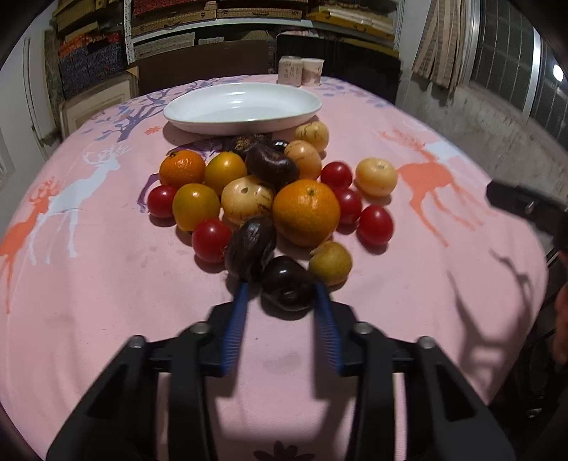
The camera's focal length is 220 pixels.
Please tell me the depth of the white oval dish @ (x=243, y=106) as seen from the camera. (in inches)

about 13.4 inches

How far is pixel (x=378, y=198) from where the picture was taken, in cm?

about 20.1 centimeters

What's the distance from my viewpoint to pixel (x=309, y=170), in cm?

about 18.3 centimeters

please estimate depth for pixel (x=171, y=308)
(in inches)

about 4.7 inches

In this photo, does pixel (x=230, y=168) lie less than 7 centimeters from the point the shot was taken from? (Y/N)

N

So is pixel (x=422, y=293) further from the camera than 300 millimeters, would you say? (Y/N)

N

